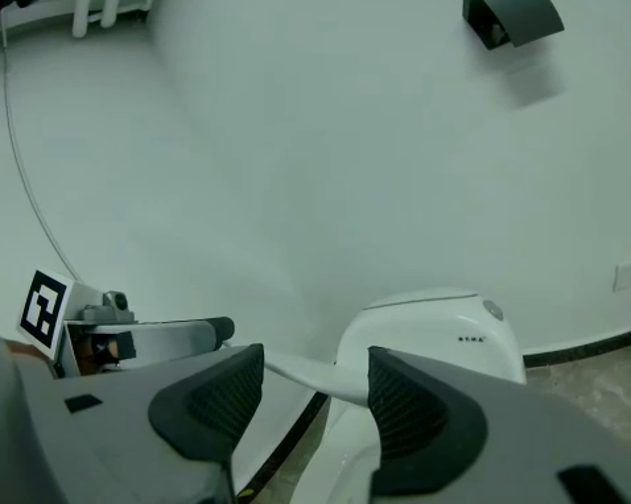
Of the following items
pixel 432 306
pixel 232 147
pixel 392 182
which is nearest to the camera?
pixel 432 306

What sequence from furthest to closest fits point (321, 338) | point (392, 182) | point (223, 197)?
point (321, 338)
point (223, 197)
point (392, 182)

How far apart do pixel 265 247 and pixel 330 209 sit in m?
0.439

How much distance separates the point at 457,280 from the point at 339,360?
1.398 feet

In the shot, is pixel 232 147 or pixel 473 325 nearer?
pixel 473 325

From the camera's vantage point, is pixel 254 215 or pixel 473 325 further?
pixel 254 215

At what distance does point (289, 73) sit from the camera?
0.469 m

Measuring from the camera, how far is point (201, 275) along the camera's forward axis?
0.730m

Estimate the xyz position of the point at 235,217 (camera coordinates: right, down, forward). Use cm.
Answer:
(-37.5, -16.2, 88.9)

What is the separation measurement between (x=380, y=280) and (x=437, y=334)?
393 millimetres

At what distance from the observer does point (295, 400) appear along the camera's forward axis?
87.8 centimetres

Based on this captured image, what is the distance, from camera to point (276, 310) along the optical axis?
0.921 metres

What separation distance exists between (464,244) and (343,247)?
39.3 centimetres

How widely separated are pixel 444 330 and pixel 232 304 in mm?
755

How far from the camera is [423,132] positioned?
39.5 cm

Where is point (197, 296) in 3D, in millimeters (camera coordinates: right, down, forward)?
(-456, 174, 700)

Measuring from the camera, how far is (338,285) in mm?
843

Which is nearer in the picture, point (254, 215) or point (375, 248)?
point (375, 248)

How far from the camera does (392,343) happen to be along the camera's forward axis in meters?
0.380

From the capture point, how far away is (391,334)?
0.377 metres

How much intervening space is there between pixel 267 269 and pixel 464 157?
34.13 inches

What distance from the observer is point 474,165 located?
14.47 inches

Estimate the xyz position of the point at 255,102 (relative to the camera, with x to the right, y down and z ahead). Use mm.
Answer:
(-215, -529, 584)
